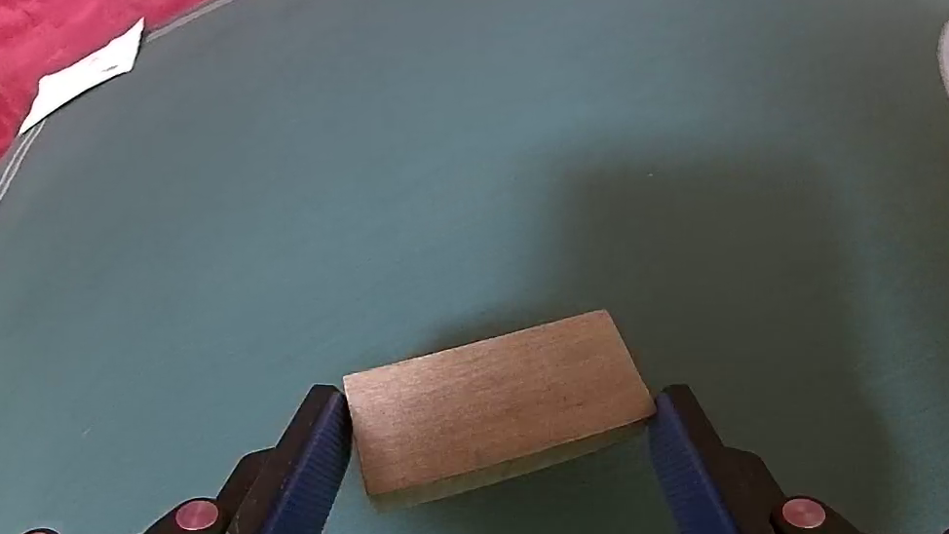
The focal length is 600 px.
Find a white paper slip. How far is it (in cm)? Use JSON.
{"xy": [59, 87], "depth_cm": 46.7}
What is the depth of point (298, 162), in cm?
27.2
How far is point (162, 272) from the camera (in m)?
0.239
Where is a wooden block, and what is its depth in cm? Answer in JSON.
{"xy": [465, 416], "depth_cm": 11.4}
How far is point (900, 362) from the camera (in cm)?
14.2
